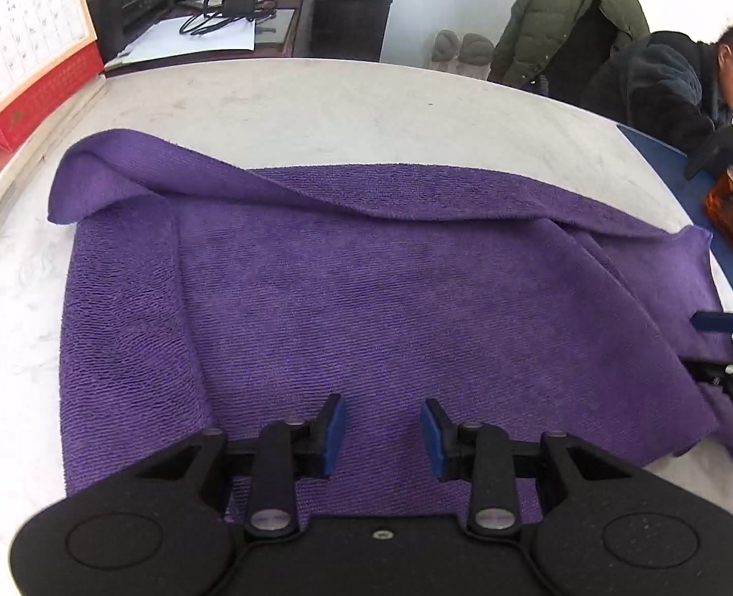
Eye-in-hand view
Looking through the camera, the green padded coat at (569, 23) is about 32.6in away.
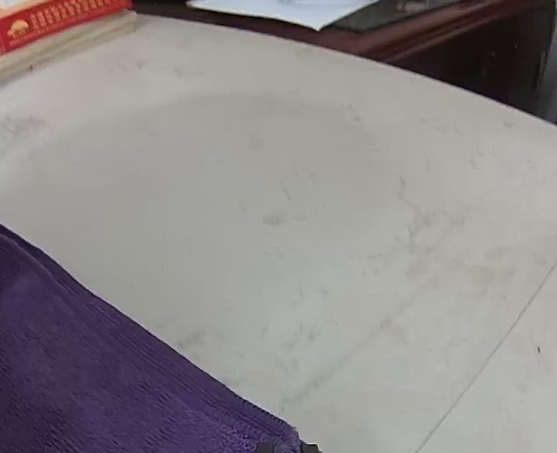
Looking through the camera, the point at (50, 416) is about 7.2in away.
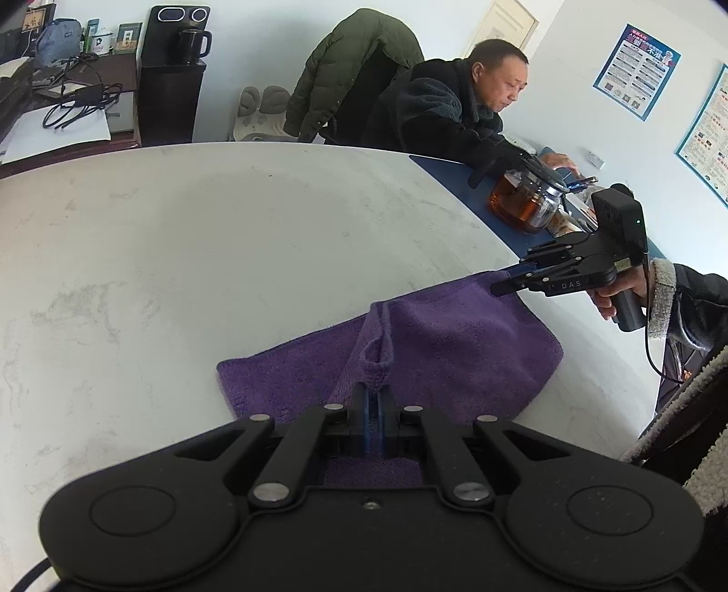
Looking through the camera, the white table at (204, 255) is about 10.4in away.
